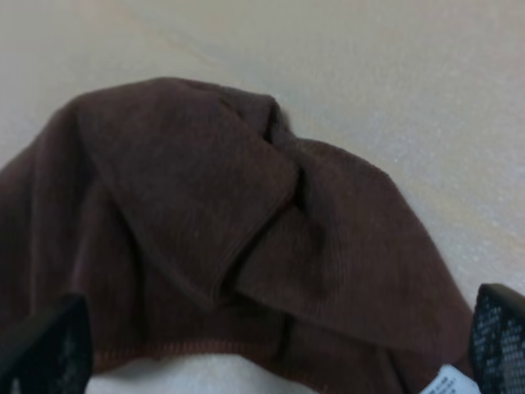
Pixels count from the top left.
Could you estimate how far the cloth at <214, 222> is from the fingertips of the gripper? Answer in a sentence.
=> I estimate 5.1cm.
